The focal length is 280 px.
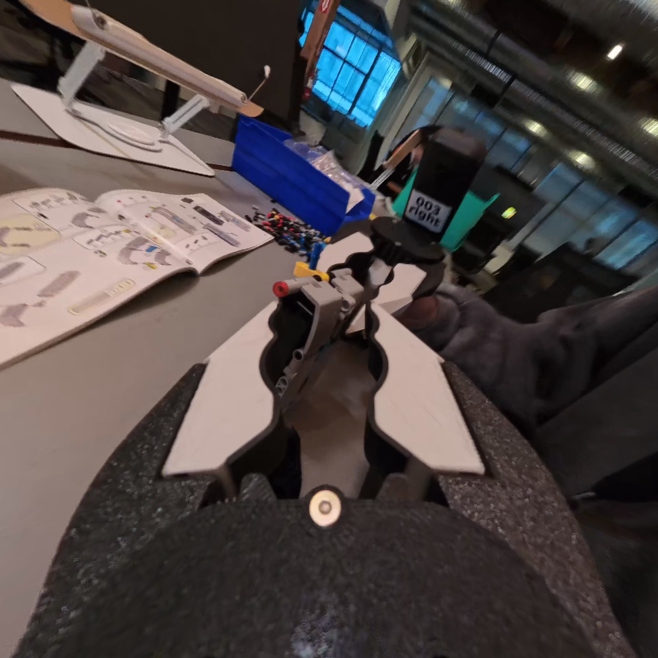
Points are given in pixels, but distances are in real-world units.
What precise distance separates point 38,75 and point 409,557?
3036 mm

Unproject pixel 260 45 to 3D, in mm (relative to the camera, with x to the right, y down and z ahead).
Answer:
(-109, -453, 441)

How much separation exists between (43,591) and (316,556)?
140mm

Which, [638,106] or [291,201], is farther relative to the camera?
[638,106]

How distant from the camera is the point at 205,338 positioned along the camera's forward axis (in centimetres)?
23.5

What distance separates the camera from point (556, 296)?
3.875ft

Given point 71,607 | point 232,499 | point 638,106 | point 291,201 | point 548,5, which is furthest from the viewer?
point 638,106

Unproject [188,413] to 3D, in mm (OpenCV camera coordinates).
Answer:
(-38, 23, 75)

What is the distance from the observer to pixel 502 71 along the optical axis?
4.51m

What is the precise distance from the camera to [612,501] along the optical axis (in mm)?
227

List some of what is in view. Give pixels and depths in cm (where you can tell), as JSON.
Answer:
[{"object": "booklet", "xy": [107, 242], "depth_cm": 23.2}, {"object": "windows", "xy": [350, 76]}]

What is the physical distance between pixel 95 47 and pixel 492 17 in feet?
19.80

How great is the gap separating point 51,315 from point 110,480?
0.18 metres

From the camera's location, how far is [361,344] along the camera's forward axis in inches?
13.98

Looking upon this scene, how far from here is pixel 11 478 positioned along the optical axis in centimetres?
12.4

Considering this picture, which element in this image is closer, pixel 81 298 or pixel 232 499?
pixel 232 499

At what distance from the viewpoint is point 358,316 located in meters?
0.18

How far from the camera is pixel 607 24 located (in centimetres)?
237.3
